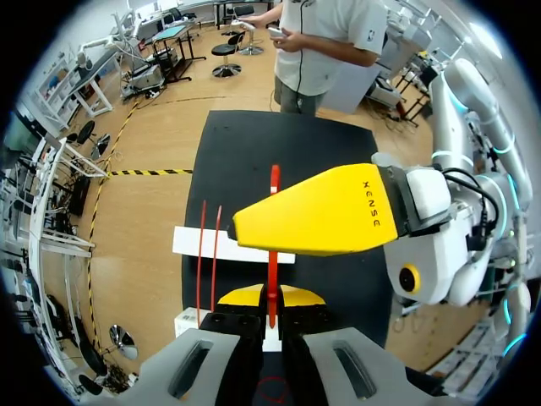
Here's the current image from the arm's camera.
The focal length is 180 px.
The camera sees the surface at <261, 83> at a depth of 1.68 metres.
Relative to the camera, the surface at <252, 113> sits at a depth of 0.60 metres.
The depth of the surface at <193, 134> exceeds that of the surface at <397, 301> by 0.49 metres.
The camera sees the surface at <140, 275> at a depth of 1.06 metres.
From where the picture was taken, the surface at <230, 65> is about 1.67 metres away.
